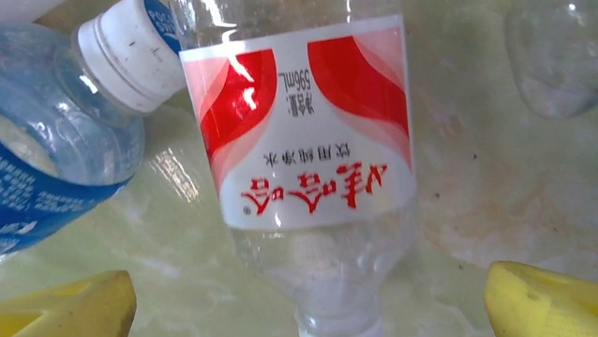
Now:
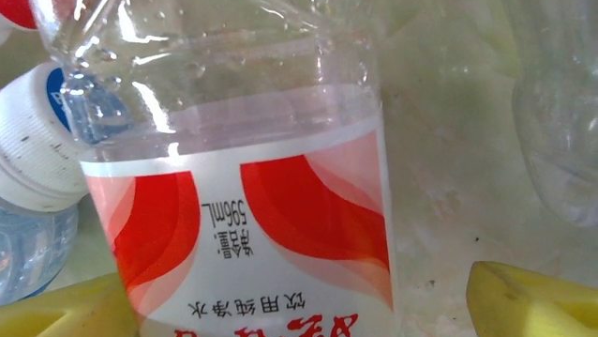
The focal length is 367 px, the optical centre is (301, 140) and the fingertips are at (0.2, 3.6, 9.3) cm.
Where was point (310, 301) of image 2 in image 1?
[353, 151]
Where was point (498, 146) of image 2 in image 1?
[492, 74]
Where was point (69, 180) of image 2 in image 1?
[159, 81]
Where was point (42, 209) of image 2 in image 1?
[135, 107]
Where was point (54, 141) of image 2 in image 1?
[154, 45]
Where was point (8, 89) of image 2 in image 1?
[116, 7]
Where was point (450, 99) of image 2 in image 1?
[452, 34]
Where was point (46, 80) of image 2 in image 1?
[143, 1]
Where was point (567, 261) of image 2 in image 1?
[550, 175]
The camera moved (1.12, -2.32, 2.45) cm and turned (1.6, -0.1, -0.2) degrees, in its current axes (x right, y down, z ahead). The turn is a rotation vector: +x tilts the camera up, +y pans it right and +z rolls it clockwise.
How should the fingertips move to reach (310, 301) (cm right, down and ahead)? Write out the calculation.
Same point in image 1: (353, 151)
Lens distortion: small
Corrected for the turn = (353, 151) rotated by (-1.6, 0.1, 0.2) degrees = (354, 161)
Parallax in y = 161 - 301 = -140 px
Pixels from centre = 161 - 140 = 21 px
Depth = (focal length * move down - pixels from centre * move ahead) / parallax = (367 * (-2.32) - 21 * 2.45) / (-140) = (-851.44 - 51.45) / (-140) = -902.89 / (-140) = 6.4 cm
Right of the camera = (x - centre x) * depth / focal length = (310 - 301) * 6.4 / 367 = 0.2 cm
Down from the camera = (y - centre y) * depth / focal length = (301 - 140) * 6.4 / 367 = 2.8 cm
From the fingertips = (right, down, depth) - fingertips = (0.2, 2.8, 6.4) - (0.2, 3.6, 9.3) = (0.0, -0.8, -2.9) cm
Between the fingers? no
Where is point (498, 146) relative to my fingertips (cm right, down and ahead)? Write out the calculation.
Same point in image 1: (492, 74)
Lens distortion: small
Corrected for the turn = (492, 74) rotated by (-1.6, 0.1, 0.2) degrees = (492, 85)
Parallax in y = 85 - 146 = -61 px
Pixels from centre = 85 - 140 = -55 px
Depth = (focal length * move down - pixels from centre * move ahead) / parallax = (367 * (-2.32) - (-55) * 2.45) / (-61) = (-851.44 - (-134.75)) / (-61) = -716.69 / (-61) = 11.7 cm
Right of the camera = (x - centre x) * depth / focal length = (498 - 301) * 11.7 / 367 = 6.3 cm
Down from the camera = (y - centre y) * depth / focal length = (146 - 140) * 11.7 / 367 = 0.2 cm
From the fingertips = (right, down, depth) - fingertips = (6.3, 0.2, 11.7) - (0.2, 3.6, 9.3) = (6.1, -3.4, 2.4) cm
Between the fingers? no
